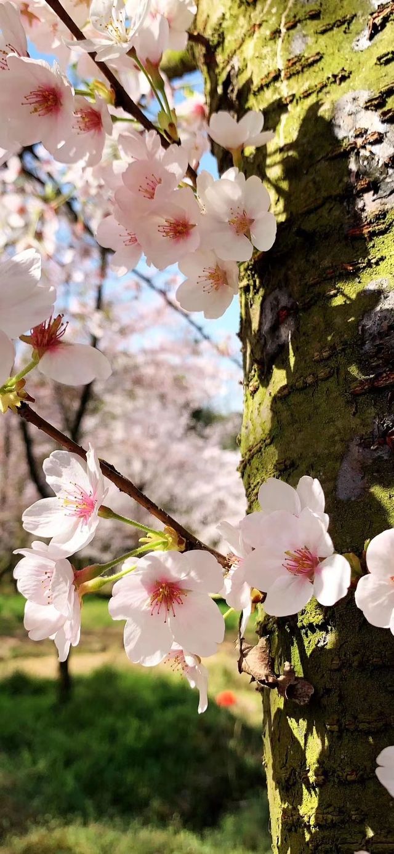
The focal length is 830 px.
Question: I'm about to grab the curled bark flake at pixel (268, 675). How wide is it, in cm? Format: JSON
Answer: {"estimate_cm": 1.1}

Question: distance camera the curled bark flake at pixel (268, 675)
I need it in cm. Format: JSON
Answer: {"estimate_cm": 22.8}

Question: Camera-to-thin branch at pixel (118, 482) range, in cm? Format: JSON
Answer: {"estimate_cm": 22.5}

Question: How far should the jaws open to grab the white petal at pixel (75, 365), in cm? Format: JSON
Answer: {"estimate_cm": 1.2}

